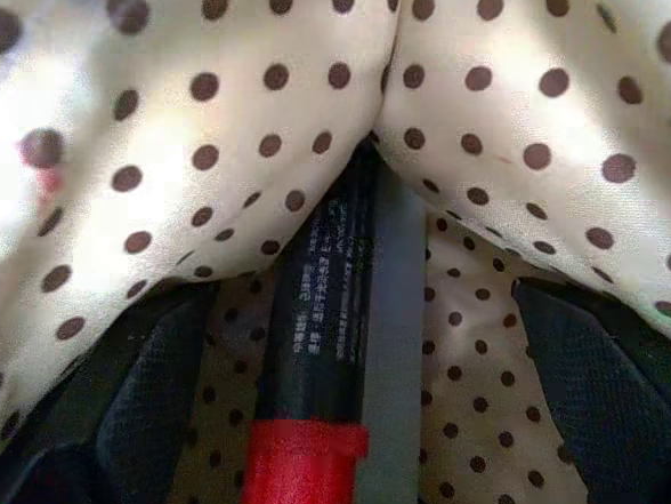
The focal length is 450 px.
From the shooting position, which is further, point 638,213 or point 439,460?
point 439,460

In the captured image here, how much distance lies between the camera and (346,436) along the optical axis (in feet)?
0.27

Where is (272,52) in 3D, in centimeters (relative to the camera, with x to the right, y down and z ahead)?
(-0.9, -2.8, 6.3)

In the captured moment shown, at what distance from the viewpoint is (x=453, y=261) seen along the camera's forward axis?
4.48 inches

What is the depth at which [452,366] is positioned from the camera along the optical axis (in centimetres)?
11.0

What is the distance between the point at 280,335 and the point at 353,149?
0.04 metres

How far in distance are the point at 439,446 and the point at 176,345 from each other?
0.217ft

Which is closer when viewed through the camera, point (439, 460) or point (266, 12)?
point (266, 12)

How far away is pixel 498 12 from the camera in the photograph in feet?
0.21

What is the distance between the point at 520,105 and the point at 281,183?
0.129ft

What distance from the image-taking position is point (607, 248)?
71mm

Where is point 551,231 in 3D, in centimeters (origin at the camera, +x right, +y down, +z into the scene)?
(3.8, -0.4, 7.8)

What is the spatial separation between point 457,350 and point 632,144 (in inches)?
2.53

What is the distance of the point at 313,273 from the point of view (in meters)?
0.09

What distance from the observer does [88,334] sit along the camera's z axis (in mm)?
67

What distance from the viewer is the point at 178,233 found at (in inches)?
2.73
